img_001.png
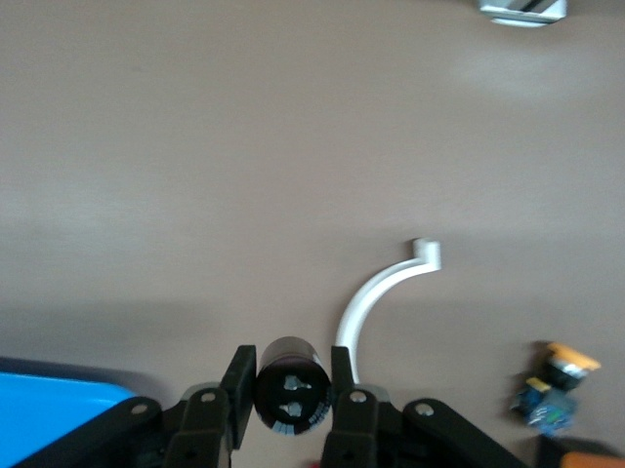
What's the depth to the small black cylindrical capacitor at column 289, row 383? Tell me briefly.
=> Looks like 141 mm.
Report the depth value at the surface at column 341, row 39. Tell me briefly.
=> Around 333 mm.
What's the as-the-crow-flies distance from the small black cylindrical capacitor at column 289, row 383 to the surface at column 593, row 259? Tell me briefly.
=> Somewhere around 356 mm.
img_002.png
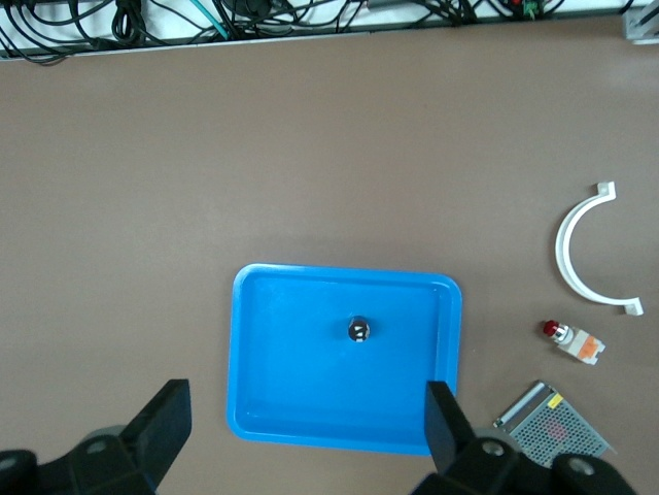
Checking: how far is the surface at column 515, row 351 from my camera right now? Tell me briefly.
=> Roughly 600 mm.
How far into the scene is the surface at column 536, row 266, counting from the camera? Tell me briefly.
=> 599 mm or so.
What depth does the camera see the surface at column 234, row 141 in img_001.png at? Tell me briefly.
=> About 324 mm.
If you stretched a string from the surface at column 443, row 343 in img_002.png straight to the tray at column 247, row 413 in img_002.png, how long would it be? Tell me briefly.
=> Roughly 316 mm.
